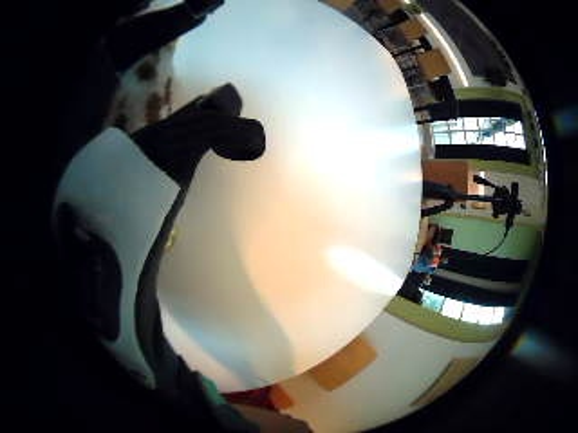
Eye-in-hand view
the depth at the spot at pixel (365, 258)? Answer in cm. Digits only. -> 15.0
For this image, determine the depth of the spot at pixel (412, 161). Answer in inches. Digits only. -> 7.1
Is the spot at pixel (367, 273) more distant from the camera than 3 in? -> yes
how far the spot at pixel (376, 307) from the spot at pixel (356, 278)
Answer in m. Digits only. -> 0.173
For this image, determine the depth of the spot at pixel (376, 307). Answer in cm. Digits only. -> 21.8
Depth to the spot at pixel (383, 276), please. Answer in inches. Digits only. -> 7.5
